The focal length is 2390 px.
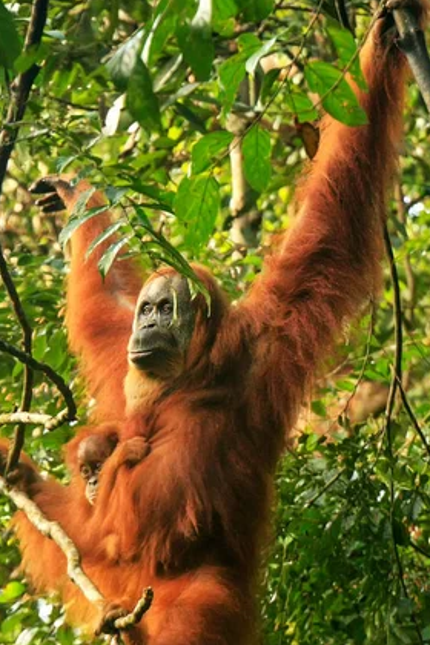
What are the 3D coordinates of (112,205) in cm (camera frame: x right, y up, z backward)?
(-23, 26, -532)

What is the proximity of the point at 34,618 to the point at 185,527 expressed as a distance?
3.08 m

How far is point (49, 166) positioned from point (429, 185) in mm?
2854

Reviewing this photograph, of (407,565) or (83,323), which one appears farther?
(83,323)

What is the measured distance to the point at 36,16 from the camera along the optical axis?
21.8 feet

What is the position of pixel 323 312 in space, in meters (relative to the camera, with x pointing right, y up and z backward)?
(0.38, 0.04, -8.47)

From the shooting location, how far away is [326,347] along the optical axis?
857 cm

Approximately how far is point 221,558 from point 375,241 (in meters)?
1.29

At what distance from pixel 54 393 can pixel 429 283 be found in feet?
26.9

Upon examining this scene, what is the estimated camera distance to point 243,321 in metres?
8.95

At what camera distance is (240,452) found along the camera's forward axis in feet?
28.6

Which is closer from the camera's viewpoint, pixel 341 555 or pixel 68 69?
pixel 341 555

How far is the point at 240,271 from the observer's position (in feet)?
41.4

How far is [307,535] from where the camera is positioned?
8.64 meters

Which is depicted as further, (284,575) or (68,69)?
(68,69)

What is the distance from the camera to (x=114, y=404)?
33.7ft

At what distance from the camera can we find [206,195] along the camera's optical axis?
613 centimetres

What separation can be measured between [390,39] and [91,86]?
12.9ft

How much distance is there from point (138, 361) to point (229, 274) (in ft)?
8.50

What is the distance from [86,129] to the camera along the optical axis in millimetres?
11350

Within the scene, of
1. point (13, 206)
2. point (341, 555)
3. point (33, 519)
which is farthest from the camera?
point (13, 206)

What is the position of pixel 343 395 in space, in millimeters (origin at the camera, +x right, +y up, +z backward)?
(655, -373, -12225)

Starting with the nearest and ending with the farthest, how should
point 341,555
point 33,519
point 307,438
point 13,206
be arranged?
point 33,519 → point 341,555 → point 307,438 → point 13,206
